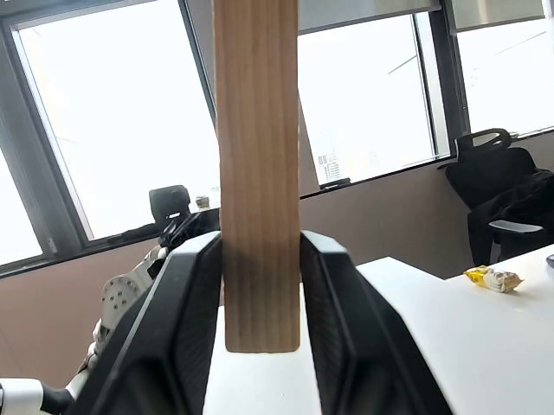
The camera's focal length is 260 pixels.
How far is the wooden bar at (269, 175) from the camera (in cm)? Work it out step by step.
Actual size ≈ 2.8 cm
Opposite edges: (220, 176), (298, 175)
Size in pixels = √((298 - 220)² + (176 - 175)²) = 78 px
Depth = focal length × actual size / size in pixels = 260 × 2.8 / 78 = 9.3 cm
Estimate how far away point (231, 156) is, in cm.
9.5
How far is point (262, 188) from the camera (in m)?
0.095
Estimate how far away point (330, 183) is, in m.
1.553
